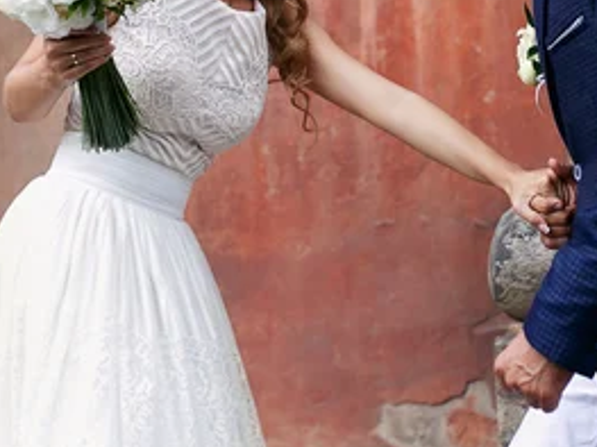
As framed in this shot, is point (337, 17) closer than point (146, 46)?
No

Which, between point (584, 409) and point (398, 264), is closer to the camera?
point (584, 409)

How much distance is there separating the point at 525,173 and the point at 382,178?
164cm

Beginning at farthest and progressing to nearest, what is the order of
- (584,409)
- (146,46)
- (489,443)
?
(489,443), (146,46), (584,409)

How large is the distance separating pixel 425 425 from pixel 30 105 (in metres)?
1.95

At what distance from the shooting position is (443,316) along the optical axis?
554 cm

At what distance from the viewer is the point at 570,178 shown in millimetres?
3625

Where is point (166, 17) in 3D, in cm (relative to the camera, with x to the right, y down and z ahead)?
(-27, -42, 414)

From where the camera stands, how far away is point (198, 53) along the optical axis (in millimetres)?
4158

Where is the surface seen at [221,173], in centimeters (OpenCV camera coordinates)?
(-22, -14, 575)

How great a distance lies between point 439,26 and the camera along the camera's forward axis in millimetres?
5587

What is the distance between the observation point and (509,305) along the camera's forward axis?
475 centimetres

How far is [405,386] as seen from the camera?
5.57 metres

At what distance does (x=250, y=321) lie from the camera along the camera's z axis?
5713 mm

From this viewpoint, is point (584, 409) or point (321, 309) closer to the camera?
point (584, 409)

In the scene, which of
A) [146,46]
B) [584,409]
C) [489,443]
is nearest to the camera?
[584,409]

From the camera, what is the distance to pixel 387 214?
5.61 metres

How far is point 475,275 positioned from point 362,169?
44cm

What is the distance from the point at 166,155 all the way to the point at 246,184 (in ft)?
5.16

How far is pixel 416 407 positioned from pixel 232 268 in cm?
65

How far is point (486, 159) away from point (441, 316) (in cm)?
146

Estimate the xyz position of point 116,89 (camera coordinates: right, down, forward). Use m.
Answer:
(-0.35, -0.26, 3.97)

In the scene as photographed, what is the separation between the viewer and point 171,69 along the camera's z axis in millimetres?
4104
